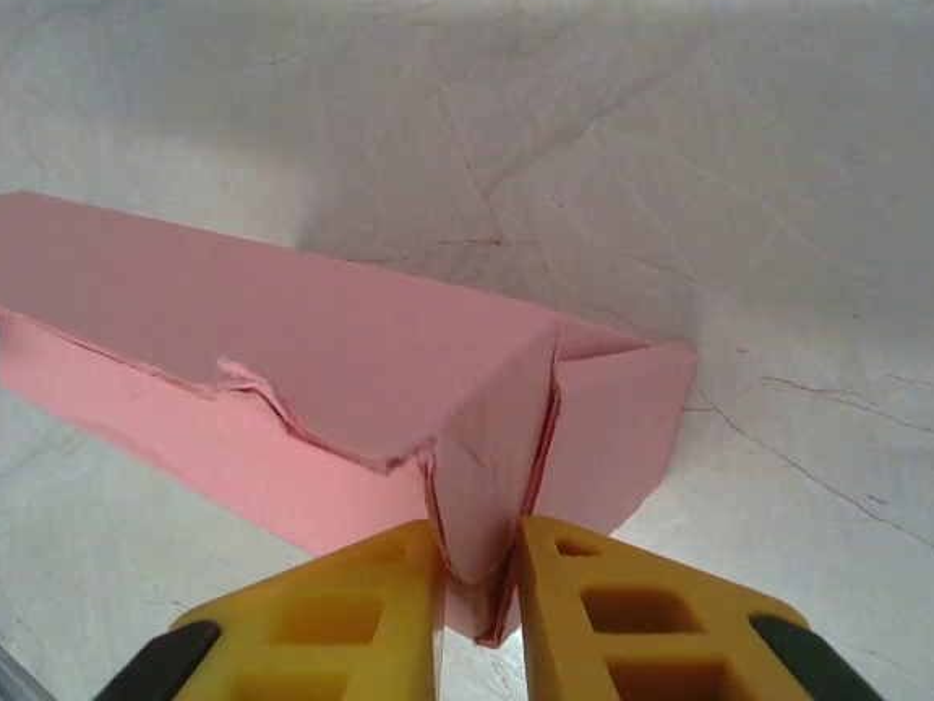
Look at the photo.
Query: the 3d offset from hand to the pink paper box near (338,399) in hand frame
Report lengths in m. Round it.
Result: Left 0.02 metres, up 0.03 metres and back 0.00 metres.
